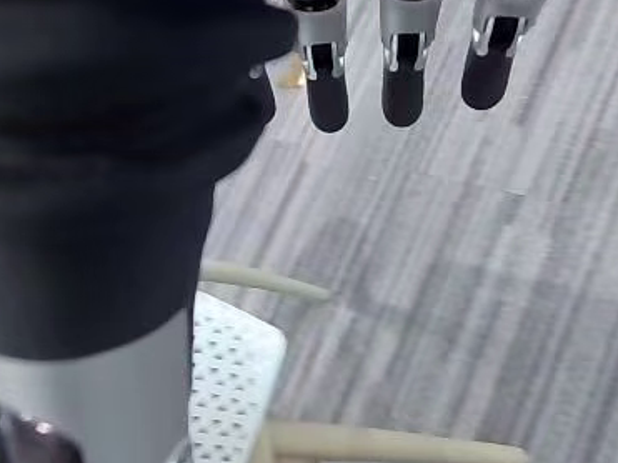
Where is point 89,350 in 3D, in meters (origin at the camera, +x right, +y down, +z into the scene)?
(-0.039, 0.021, 0.096)

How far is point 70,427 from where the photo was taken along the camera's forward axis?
11.5 centimetres

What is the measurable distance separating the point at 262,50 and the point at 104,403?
3.14 inches

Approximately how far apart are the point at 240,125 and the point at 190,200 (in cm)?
1.6

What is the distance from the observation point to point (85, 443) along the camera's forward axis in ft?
0.397

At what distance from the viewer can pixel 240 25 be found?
6.4cm

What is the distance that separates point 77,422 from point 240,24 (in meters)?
0.090

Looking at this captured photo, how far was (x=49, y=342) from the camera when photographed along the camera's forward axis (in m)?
0.092

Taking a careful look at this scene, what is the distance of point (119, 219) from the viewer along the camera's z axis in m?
0.076

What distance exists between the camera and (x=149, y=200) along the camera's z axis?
0.076 metres

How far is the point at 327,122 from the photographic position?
0.207 metres

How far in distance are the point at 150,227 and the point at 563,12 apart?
56.30 inches

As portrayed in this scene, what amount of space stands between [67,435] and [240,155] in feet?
0.249

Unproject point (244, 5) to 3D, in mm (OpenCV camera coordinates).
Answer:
(-8, -28, 63)

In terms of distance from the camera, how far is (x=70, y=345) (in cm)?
9.4

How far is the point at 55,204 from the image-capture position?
7.0 centimetres

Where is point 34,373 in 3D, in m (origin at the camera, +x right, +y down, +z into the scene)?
(-0.049, 0.025, 0.097)
